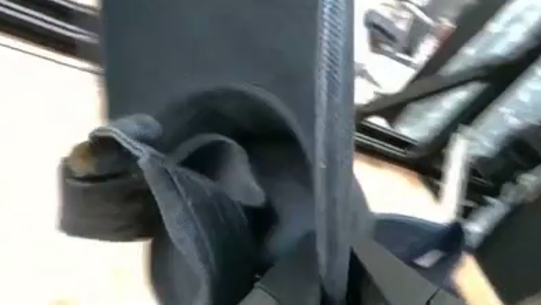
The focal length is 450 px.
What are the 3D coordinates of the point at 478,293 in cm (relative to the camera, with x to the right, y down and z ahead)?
(27.4, 18.5, 55.7)

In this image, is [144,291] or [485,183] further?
[485,183]

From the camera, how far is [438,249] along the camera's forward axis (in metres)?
0.445

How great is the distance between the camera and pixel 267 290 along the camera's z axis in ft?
0.237

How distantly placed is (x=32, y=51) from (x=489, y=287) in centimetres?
61.1

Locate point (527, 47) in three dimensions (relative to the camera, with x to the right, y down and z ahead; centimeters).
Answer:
(35.9, -14.7, 60.2)

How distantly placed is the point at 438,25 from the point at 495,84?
267.4 centimetres

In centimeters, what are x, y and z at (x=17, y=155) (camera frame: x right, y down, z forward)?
(-18.2, 0.3, 33.1)

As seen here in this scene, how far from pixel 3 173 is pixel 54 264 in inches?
3.07

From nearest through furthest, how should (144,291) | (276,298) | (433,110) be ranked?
1. (276,298)
2. (144,291)
3. (433,110)

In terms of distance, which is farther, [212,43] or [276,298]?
[212,43]

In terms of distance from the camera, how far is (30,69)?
410 mm

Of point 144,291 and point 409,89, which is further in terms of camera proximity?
point 409,89

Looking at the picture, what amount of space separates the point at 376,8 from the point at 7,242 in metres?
3.376

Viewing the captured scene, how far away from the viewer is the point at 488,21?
7.914ft

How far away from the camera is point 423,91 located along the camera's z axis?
2.059 feet

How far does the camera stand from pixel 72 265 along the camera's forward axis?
0.951 feet

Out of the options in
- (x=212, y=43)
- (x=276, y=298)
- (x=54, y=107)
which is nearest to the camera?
(x=276, y=298)

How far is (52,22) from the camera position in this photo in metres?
0.456

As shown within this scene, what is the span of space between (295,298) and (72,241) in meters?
0.273

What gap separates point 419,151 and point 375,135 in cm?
8.5

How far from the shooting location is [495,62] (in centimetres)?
61.8

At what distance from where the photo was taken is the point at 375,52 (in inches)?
128.72
